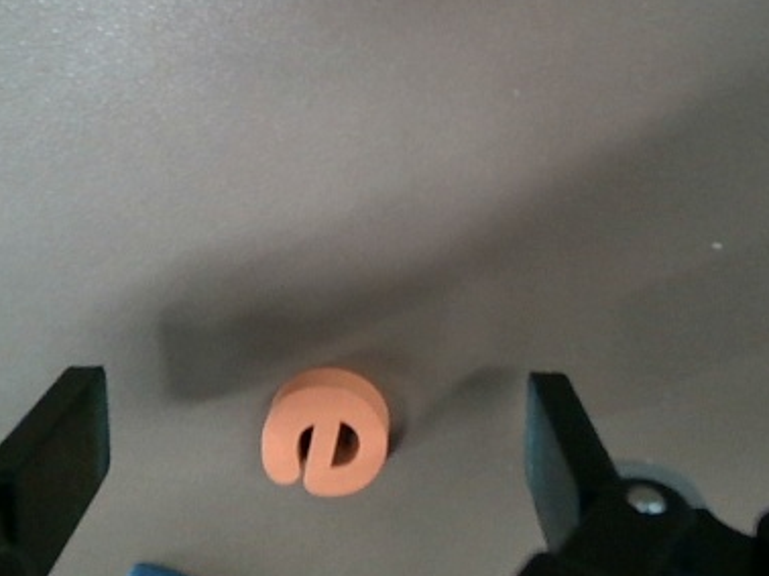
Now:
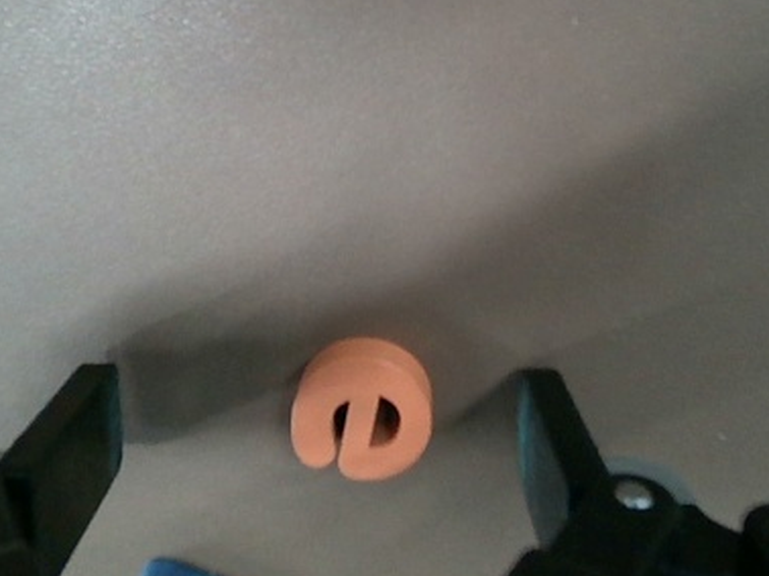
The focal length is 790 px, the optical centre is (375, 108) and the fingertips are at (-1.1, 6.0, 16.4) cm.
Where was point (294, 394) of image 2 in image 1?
[266, 415]
